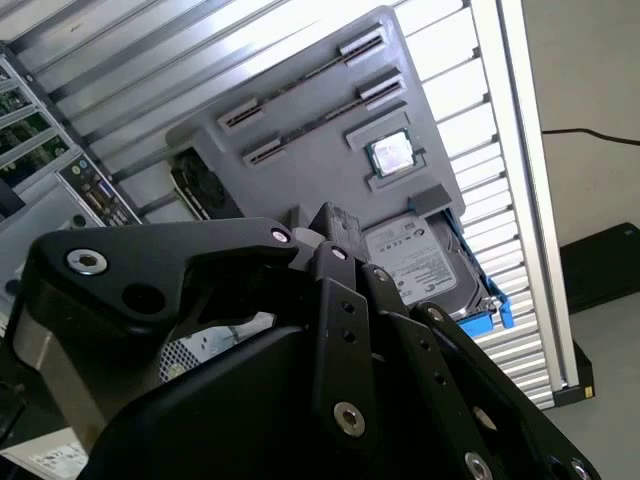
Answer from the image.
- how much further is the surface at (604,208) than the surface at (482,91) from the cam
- I'd say 903 mm.
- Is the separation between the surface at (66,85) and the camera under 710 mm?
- Yep.
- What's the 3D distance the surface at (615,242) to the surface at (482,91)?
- approx 1253 mm
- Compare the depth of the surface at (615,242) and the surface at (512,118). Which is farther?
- Probably the surface at (615,242).
